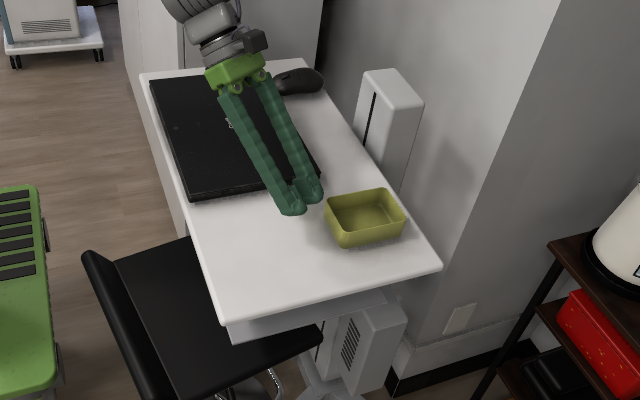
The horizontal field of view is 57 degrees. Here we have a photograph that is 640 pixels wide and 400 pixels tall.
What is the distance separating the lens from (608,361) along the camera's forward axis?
3.751 ft

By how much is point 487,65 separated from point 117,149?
1.733 meters

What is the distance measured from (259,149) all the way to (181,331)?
0.521 m

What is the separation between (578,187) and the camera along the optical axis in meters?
1.328

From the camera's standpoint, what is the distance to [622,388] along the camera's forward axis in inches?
44.21

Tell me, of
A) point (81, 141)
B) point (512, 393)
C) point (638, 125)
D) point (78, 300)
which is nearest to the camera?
point (638, 125)

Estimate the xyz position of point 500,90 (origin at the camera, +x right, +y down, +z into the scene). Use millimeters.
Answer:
(329, -199, 1076)

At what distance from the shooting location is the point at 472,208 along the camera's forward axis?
1220 mm

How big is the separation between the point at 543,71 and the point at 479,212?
13.41 inches

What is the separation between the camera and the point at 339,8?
64.12 inches

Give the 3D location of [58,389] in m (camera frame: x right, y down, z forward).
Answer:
(-0.730, 0.529, 1.650)

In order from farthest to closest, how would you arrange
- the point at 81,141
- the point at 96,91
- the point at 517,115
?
the point at 96,91 > the point at 81,141 > the point at 517,115

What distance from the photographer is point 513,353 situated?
188.3cm

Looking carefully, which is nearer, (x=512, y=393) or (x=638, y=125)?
(x=638, y=125)

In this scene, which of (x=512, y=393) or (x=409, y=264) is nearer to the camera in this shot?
(x=409, y=264)

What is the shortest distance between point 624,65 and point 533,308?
0.535 m

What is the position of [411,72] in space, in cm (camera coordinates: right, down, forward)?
(20.8, -29.0, 134.5)

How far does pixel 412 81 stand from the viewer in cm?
134.8

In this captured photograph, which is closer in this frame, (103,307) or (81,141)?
(103,307)

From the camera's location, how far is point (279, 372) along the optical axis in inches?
69.82

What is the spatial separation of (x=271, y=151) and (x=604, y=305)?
67.3 cm

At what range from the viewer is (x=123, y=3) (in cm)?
235.0

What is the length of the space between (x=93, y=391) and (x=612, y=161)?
146.8 centimetres
